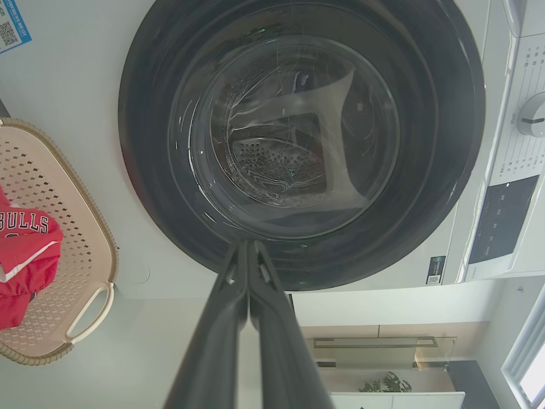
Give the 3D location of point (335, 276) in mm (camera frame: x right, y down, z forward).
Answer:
(85, 98, 388)

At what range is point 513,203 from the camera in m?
0.363

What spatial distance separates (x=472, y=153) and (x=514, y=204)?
11.6cm

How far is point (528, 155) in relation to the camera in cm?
32.4

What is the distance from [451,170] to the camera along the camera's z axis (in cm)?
32.1

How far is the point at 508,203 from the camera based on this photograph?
0.363 metres

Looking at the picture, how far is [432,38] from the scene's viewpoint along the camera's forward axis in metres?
0.267

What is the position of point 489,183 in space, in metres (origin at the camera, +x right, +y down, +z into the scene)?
(0.252, -0.024, 0.345)

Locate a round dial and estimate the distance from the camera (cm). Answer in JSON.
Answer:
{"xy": [543, 115], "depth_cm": 29.2}

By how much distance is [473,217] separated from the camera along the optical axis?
14.70 inches

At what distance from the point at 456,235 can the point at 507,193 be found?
76mm

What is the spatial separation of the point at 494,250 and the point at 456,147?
0.194 metres

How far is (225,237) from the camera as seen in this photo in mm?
426

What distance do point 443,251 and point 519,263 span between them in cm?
12.9

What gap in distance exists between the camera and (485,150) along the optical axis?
0.323m
